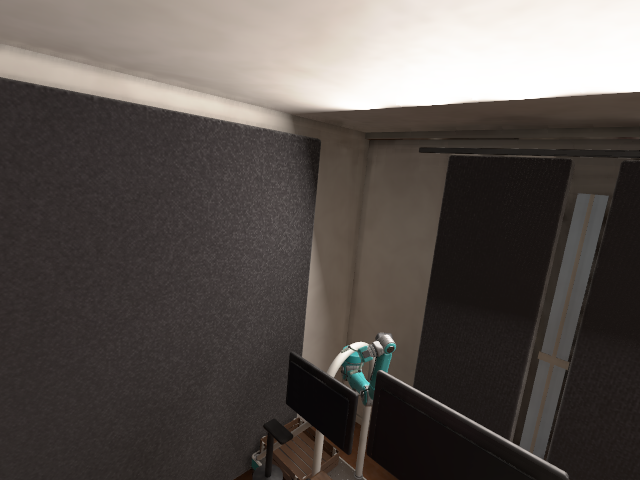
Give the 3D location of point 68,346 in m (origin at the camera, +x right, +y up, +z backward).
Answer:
(-1.308, -0.554, -1.789)

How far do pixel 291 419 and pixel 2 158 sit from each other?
2847 millimetres

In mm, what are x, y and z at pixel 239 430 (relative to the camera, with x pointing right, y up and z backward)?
(-643, -1521, -2745)

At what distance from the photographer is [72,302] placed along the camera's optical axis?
1762 millimetres

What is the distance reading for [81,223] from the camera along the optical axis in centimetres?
172.2

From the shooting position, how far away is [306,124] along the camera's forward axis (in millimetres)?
2761

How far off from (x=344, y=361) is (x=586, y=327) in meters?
1.397

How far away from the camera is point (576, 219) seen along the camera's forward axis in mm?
2001

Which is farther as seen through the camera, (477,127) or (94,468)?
(477,127)

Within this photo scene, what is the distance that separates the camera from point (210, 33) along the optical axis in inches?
45.24

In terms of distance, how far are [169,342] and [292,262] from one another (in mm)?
1060

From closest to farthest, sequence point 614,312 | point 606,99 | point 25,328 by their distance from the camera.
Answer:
point 606,99 < point 25,328 < point 614,312

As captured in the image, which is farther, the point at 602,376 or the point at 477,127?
the point at 477,127

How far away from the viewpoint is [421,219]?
3.015m

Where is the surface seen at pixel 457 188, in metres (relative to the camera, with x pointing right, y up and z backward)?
(0.920, 0.344, -2.300)

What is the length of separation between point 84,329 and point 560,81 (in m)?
2.471

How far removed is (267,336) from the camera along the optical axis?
9.044 feet

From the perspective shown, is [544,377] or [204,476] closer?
[544,377]

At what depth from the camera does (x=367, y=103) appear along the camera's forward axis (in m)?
2.003

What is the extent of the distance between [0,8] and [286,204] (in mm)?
1769

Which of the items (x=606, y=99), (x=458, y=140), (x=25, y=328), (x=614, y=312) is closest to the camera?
(x=606, y=99)

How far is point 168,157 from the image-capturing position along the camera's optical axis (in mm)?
1952

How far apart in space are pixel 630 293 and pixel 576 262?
1.066 ft
